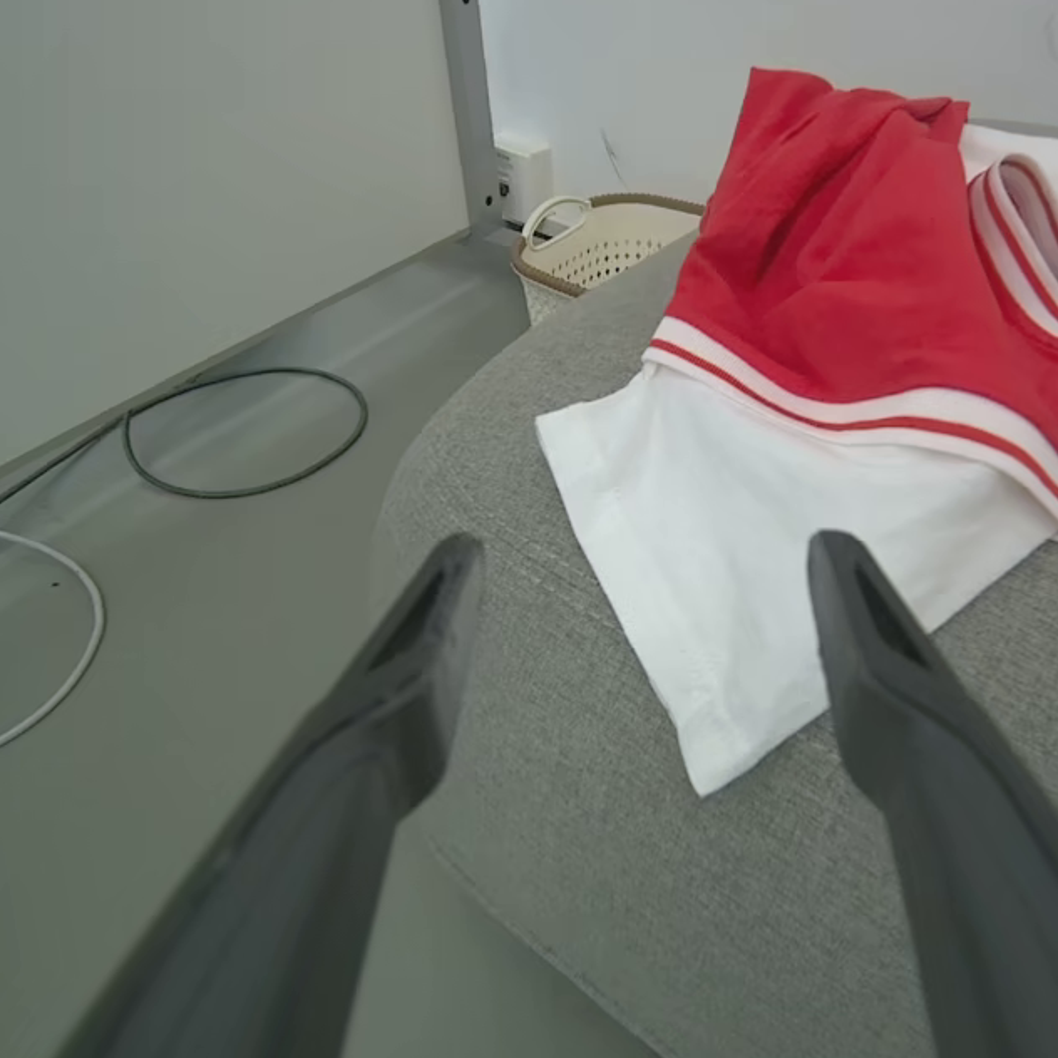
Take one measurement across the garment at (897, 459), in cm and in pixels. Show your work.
True size ≈ 13.1 cm
Edges: (665, 315), (1035, 545)
Apparent size = √((1035 - 665)² + (545 - 315)²) = 436 px
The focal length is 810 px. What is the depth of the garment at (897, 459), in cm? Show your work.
Distance from the camera = focal length × true size / apparent size = 810 × 13.1 / 436 = 24.3 cm
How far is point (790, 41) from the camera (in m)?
0.723
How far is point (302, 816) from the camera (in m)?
0.067
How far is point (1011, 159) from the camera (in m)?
0.264
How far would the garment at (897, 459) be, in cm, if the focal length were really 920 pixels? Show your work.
Distance from the camera = focal length × true size / apparent size = 920 × 13.1 / 436 = 27.6 cm
